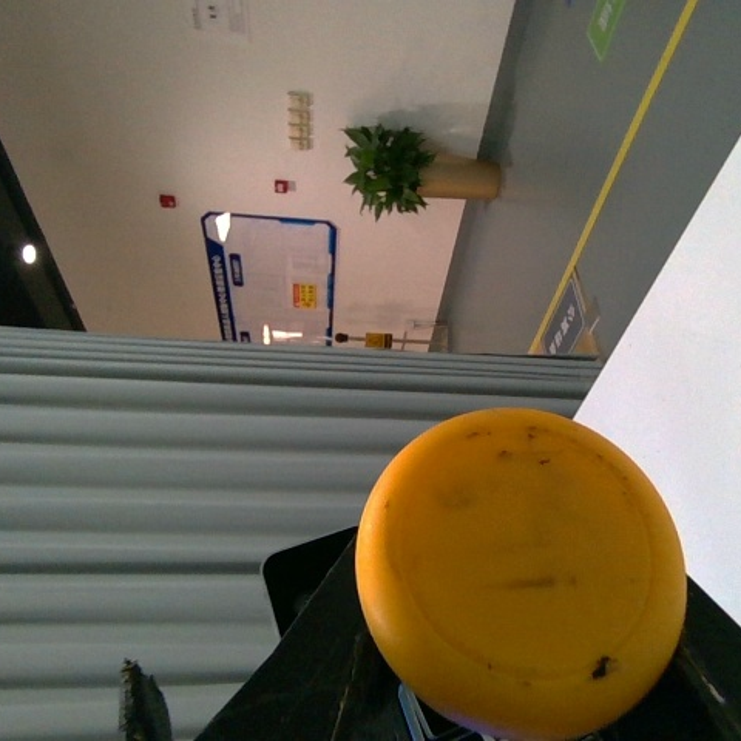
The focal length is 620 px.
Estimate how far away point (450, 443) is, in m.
0.073
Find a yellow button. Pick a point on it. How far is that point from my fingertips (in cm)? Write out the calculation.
Where the fingertips would meet: at (477, 515), depth ~ 10.0 cm
Yellow button: at (522, 567), depth ~ 6.6 cm
Ahead = object depth - fingertip depth = 6.6 - 10.0 = -3.4 cm
Right of the fingertips ~ 0.2 cm
Down from the fingertips ~ -0.2 cm
Total distance = sqrt(ahead**2 + right**2 + down**2) = sqrt((-3.4)**2 + 0.2**2 + (-0.2)**2) = 3.4 cm
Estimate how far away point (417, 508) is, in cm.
6.9
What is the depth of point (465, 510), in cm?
6.8
